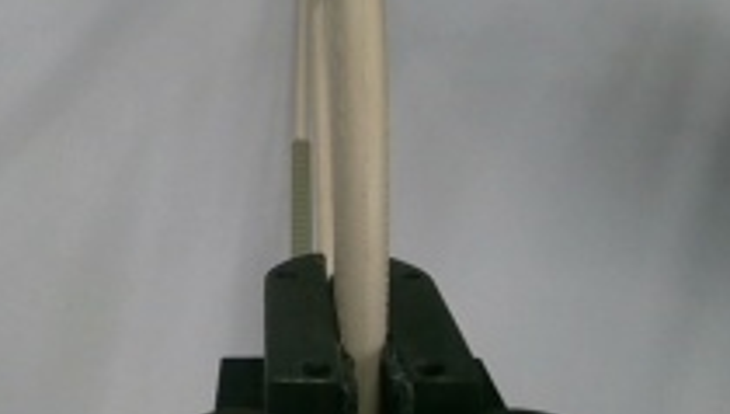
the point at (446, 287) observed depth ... 230 mm
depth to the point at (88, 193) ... 211 mm
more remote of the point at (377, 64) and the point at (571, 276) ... the point at (571, 276)
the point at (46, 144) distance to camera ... 216 mm
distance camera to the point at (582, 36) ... 326 mm
